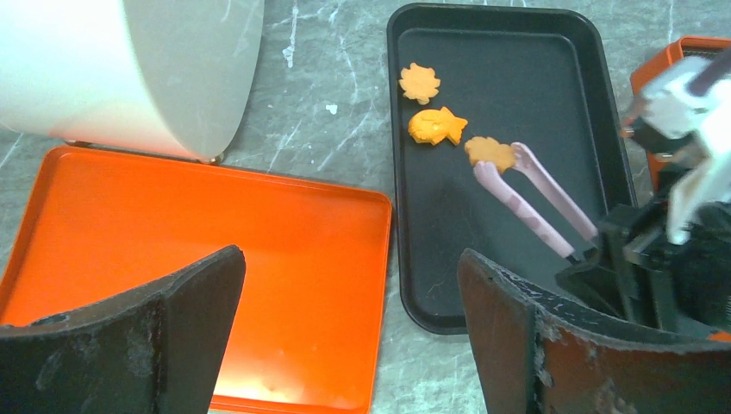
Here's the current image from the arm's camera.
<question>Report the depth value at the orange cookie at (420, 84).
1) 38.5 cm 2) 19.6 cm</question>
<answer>1)</answer>
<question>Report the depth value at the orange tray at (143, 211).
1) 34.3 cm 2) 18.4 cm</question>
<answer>1)</answer>
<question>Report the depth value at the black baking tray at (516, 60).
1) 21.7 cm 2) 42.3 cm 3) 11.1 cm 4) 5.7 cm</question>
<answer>2)</answer>
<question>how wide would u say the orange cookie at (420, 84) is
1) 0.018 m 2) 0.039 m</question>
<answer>2)</answer>
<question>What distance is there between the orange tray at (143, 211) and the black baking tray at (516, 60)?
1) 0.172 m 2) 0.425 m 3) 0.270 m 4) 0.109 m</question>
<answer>2)</answer>
